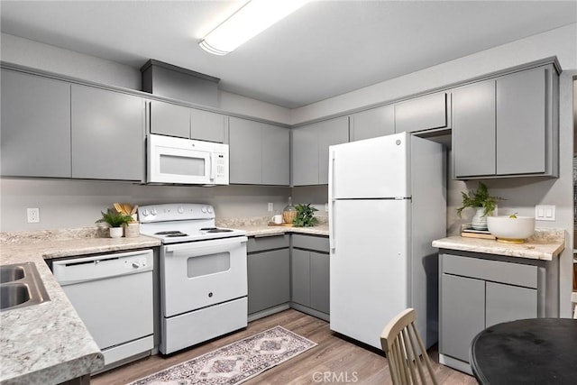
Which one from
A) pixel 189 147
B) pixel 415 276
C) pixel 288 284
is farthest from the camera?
pixel 288 284

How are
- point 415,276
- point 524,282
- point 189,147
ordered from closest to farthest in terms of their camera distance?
point 524,282, point 415,276, point 189,147

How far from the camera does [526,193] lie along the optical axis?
2443 mm

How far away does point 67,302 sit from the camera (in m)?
1.03

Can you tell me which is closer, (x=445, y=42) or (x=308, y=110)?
(x=445, y=42)

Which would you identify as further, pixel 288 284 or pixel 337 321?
pixel 288 284

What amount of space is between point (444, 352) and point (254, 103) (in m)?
3.13

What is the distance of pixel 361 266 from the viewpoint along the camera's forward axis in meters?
2.54

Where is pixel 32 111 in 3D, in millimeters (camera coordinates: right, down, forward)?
(-1740, -552, 2188)

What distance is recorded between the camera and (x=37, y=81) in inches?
86.7

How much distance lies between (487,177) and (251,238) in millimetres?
2034

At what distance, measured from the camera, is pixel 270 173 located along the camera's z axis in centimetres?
363

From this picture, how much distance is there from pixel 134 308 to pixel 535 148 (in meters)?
3.00

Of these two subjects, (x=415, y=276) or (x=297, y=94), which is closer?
(x=415, y=276)

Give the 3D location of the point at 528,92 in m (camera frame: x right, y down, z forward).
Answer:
(1.63, -0.68, 2.19)

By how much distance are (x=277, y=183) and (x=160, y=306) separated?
1788mm

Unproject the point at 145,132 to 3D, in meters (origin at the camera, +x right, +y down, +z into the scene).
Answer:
(-1.19, -0.50, 2.69)

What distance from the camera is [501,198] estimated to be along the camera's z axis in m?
2.56

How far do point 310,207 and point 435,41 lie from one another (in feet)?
6.82

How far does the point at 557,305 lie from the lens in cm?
216

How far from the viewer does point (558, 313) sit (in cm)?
217

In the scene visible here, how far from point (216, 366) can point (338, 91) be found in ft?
9.56

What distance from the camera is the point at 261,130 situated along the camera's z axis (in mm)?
3545
